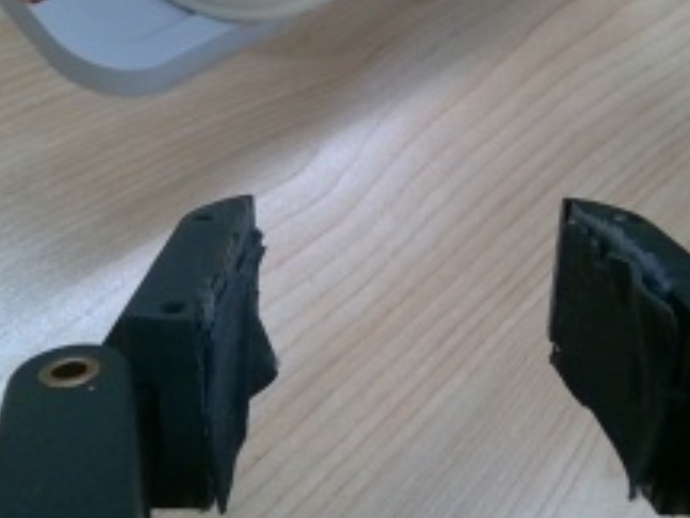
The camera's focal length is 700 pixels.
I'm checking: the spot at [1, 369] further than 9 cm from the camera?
Yes
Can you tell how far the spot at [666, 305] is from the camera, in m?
0.079 m
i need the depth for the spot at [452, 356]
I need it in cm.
20.0 cm
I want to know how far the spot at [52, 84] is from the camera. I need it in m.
0.183 m
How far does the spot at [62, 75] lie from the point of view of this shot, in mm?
185 mm
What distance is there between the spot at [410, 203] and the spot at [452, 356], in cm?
4.8 cm
